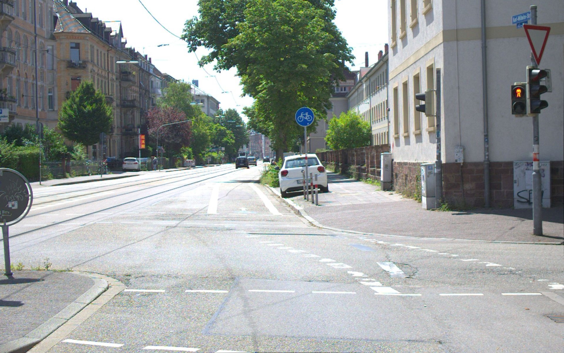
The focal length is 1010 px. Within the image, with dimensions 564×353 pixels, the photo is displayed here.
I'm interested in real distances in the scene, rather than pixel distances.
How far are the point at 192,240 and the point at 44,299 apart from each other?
7446mm

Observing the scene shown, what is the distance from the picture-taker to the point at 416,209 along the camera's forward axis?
24.5 m

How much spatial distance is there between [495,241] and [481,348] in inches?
399

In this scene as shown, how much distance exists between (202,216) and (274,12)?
29.4 metres

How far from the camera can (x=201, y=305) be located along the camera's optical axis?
10.2 m

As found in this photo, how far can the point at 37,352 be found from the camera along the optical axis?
7.84 meters

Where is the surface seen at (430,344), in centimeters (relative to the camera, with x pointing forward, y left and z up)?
(849, -127, -144)

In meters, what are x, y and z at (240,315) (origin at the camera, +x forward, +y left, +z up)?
(9.61, 0.38, -1.35)

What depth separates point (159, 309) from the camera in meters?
10.1

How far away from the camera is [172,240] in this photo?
17839 millimetres

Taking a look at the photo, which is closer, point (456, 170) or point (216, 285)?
point (216, 285)

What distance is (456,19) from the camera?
23.1 m

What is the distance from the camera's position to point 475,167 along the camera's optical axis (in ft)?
75.7

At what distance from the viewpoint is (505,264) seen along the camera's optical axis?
13.7m

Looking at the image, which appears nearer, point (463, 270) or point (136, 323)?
point (136, 323)

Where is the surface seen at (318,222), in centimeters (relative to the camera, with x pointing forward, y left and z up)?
(2382, -92, -116)

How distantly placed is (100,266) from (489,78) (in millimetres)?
12386

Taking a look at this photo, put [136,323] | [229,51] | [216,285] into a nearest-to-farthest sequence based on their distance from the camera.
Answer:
[136,323]
[216,285]
[229,51]

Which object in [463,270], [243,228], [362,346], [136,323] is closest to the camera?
[362,346]

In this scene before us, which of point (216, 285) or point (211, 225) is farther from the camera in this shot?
point (211, 225)

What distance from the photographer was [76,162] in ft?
248

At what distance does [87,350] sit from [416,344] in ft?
8.97

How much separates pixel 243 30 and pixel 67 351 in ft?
175
